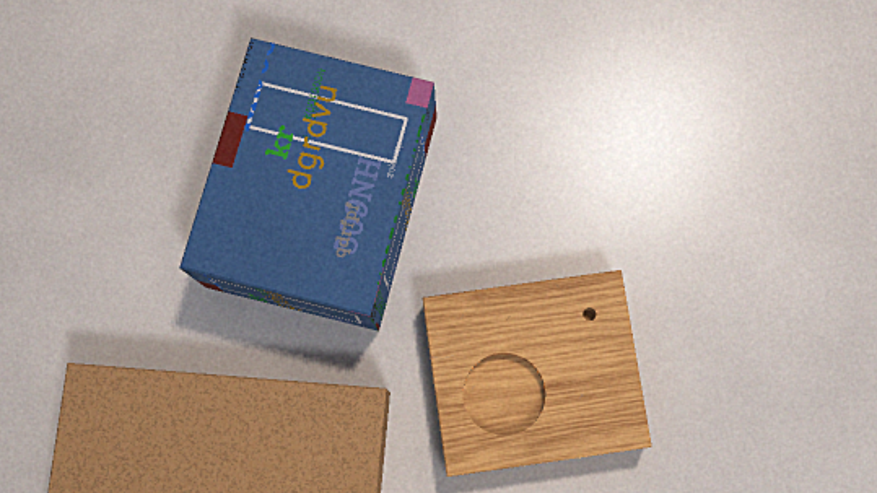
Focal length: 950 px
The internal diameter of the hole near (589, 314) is 5 millimeters.
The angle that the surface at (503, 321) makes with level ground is 0°.
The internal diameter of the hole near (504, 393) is 33 millimeters.
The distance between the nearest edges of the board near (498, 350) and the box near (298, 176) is 15 millimeters.
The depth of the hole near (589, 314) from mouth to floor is 6 millimeters.
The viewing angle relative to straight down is 14°.
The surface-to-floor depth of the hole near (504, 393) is 5 millimeters.
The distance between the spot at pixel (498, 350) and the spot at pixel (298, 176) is 104 millimeters.
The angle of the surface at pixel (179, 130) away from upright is 90°.
